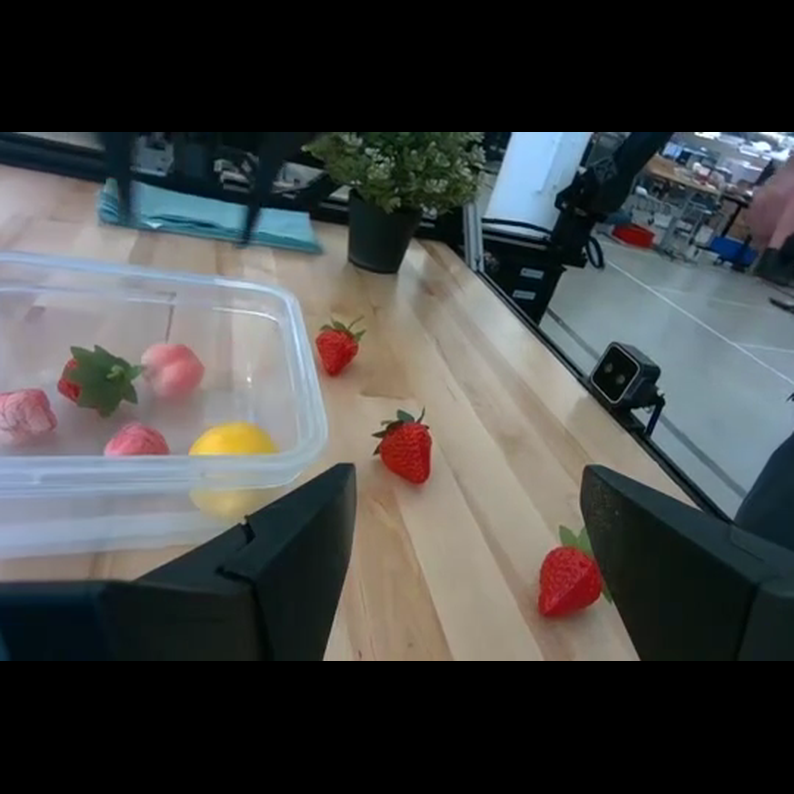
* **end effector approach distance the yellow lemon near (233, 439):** 4.3 inches
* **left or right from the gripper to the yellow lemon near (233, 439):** left
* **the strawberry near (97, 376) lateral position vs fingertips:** 7.7 inches to the left
